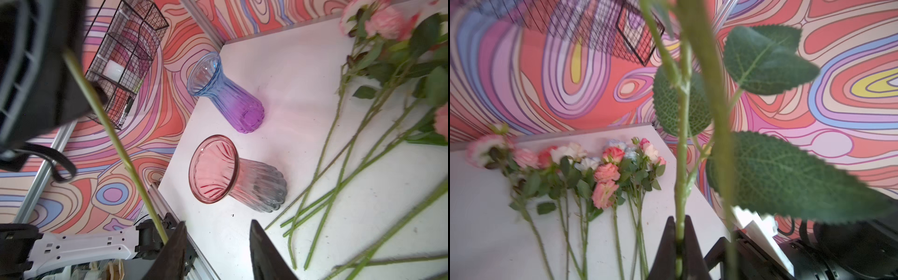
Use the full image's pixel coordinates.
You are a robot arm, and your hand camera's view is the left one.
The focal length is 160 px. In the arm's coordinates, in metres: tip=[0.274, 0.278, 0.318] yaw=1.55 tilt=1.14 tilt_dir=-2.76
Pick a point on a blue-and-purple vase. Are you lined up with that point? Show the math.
Blue-and-purple vase: pixel (225, 94)
Going straight down, the gripper lands at: (316, 233)
Gap right in the image ~ -0.083 m
Gap up in the image ~ 0.266 m
Image right, in the arm's axes = (cos(yaw), sin(yaw)) = (cos(1.55), sin(1.55)) = (0.021, 1.000)
Image up, in the arm's axes = (-sin(yaw), cos(yaw)) = (-1.000, 0.021)
Move = gap right * image right + gap up * image up = -0.083 * (0.021, 1.000) + 0.266 * (-1.000, 0.021) = (-0.268, -0.077) m
Goal = tip + move = (0.274, 0.278) + (-0.268, -0.077) = (0.006, 0.201) m
Length of the move = sqrt((-0.268)**2 + (-0.077)**2) = 0.279 m
Lined up (within 0.02 m)? 0.279 >= 0.02, so no
